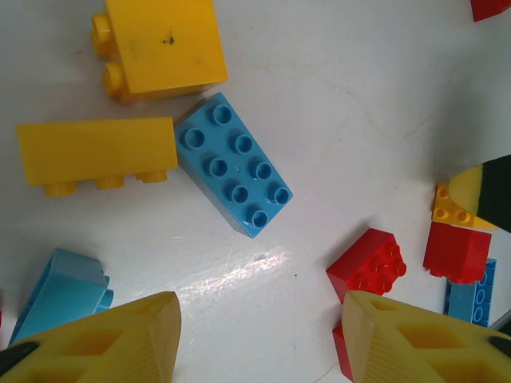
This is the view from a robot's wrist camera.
**Question:** Drag the small red plastic brick located at (371, 265) horizontally toward the nearest side edge of the frame. Which of its sides is at the back, right or left?
**Answer:** left

**Question:** To bring the small red plastic brick located at (371, 265) toward the small blue brick located at (220, 155), should the gripper drag it leftward in the image?
**Answer:** yes

**Question:** To shove the yellow brick located at (160, 44) toward the middle of the image, which side of it do you press on, left or right?
**Answer:** left

**Question:** Which side border of the image, right or left, has more space between it and the yellow brick located at (160, 44)?
**Answer:** right

